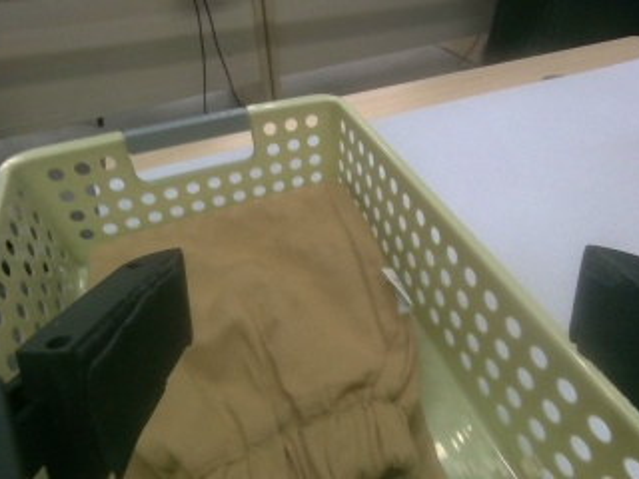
the pale yellow perforated basket @ (474,300) depth (from camera) (mm) ... 195
camera distance difference the spot at pixel (612,62) vs the spot at pixel (570,432) (mm) ... 426
the spot at pixel (436,58) camera range (mm) ... 1804
the spot at pixel (464,260) camera range (mm) ... 195
the spot at pixel (592,400) depth (mm) ... 142
